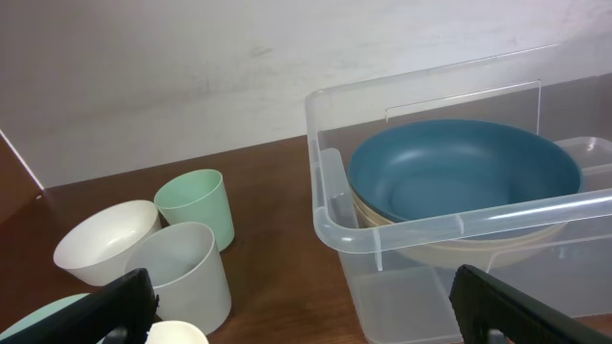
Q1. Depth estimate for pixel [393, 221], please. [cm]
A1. 24.3

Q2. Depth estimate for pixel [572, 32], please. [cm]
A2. 56.6

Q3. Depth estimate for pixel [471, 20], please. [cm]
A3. 54.7

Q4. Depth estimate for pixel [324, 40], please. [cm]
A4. 54.7

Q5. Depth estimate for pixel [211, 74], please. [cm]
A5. 55.9

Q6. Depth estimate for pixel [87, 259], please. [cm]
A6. 38.6

